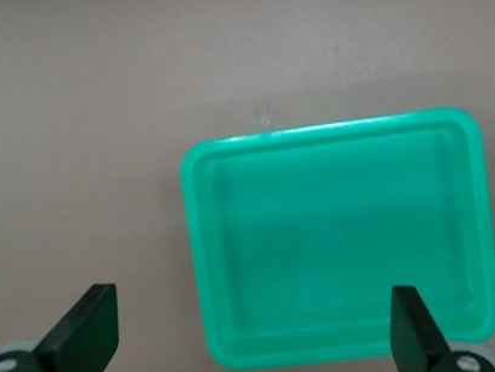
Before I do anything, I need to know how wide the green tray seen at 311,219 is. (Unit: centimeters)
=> Approximately 32.9 cm.
